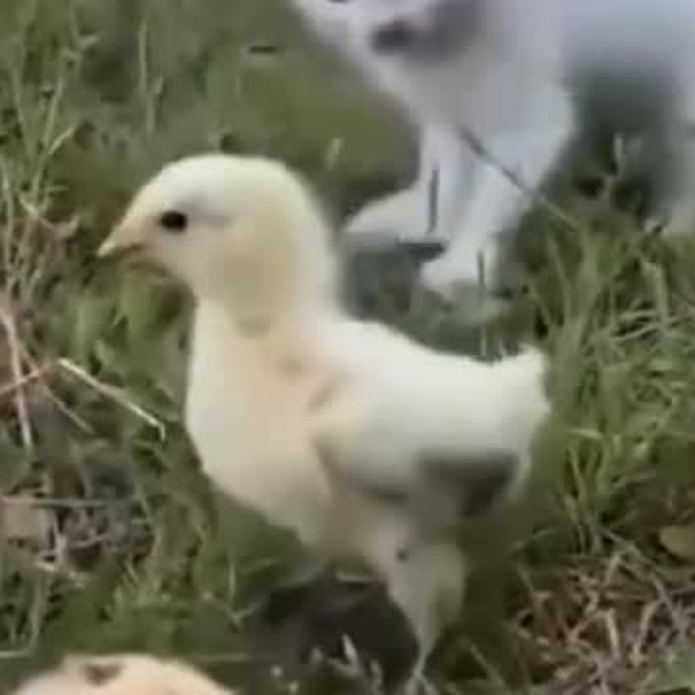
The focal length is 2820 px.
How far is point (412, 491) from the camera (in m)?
0.589
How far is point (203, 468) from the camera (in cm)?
59.2
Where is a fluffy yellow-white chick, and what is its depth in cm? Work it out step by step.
Location: (327, 387)
Opposite edges: (157, 178), (466, 572)
Apparent size = √((466 − 157)² + (572 − 178)²) = 501 px
Real size ≈ 10.5 cm
Depth = focal length × real size / apparent size = 2820 × 10.5 / 501 = 59.1 cm
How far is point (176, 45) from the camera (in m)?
0.597
